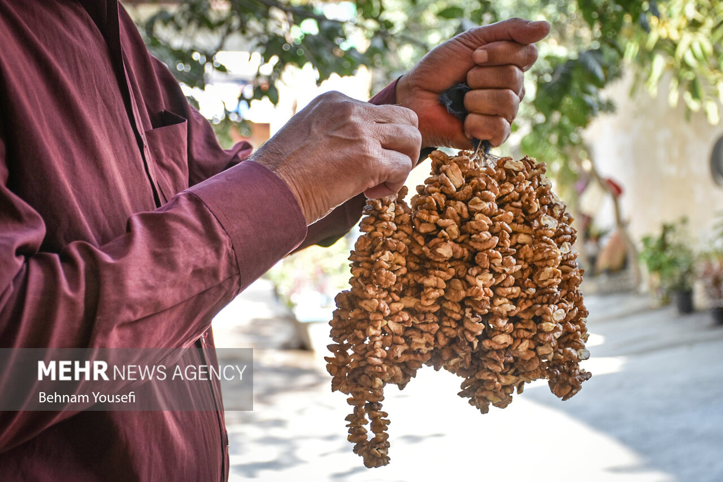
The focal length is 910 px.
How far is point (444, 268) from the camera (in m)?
1.006
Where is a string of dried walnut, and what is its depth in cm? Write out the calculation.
Pixel: (461, 291)
Opposite edges: (348, 426), (554, 194)
Span in the image = √((554 − 348)² + (426 − 194)²) = 310 px
True span ≈ 34.5 cm
Distance from the camera = focal length × true span / span in the image = 910 × 34.5 / 310 = 101.3 cm
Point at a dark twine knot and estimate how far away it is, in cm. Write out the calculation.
Pixel: (460, 110)
Opposite edges: (449, 87), (486, 155)
Span in the image = √((486 − 449)² + (155 − 87)²) = 77 px
True span ≈ 9.6 cm
Distance from the camera = focal length × true span / span in the image = 910 × 9.6 / 77 = 113.5 cm
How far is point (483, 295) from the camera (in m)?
0.987
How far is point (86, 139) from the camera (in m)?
0.953
